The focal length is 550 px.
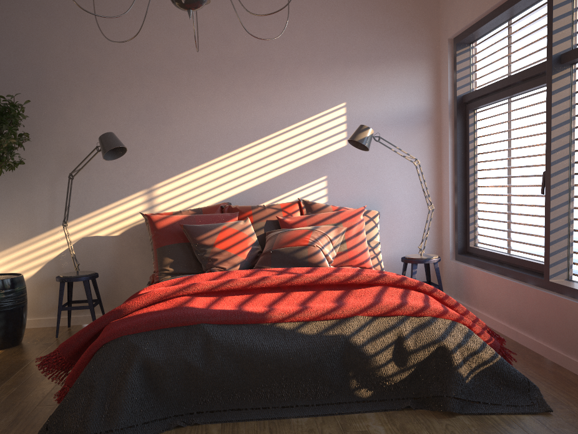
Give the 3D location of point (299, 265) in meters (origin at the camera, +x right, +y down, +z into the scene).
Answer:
(0.07, 0.34, 3.93)

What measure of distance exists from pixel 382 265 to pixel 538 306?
140 centimetres

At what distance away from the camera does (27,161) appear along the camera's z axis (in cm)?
480

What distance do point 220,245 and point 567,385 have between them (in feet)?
8.07

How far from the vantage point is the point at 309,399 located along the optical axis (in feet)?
8.97

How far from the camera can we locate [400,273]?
16.9ft

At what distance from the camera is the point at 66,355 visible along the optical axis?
291cm

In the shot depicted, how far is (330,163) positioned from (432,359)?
261cm

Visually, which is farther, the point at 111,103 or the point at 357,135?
the point at 111,103

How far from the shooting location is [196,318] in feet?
9.11

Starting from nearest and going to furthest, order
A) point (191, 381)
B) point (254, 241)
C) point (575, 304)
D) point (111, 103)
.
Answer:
point (191, 381), point (575, 304), point (254, 241), point (111, 103)

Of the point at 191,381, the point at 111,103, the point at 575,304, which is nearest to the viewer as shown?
the point at 191,381

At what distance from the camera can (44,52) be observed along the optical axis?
4777mm

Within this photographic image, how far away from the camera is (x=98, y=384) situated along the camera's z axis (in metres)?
2.57

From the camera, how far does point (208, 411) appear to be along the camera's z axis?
106 inches

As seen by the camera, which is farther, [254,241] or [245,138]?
[245,138]

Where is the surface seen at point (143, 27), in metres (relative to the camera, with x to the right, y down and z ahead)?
(-1.23, -1.61, 4.84)

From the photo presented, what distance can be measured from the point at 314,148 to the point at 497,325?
2.16 m

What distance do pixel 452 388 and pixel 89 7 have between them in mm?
4178

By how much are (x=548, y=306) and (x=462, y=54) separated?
7.99ft

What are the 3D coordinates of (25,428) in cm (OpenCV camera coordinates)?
(-131, 105, 270)

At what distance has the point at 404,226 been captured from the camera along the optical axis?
5131 millimetres

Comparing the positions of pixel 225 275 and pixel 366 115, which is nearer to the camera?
pixel 225 275
